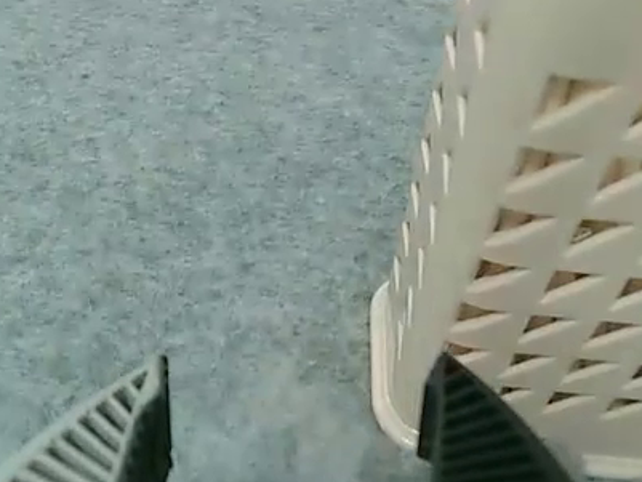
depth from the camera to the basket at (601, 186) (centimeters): 16.6
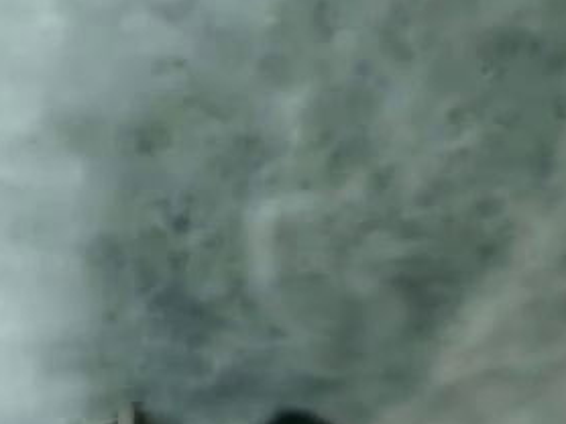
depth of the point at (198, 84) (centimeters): 10.9
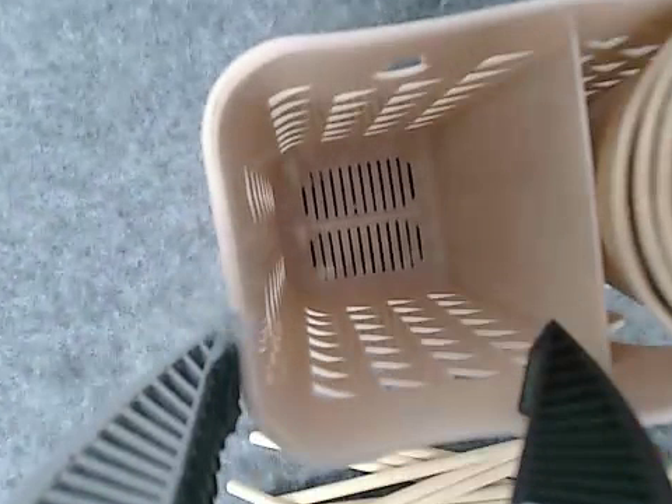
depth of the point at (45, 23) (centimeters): 26.4
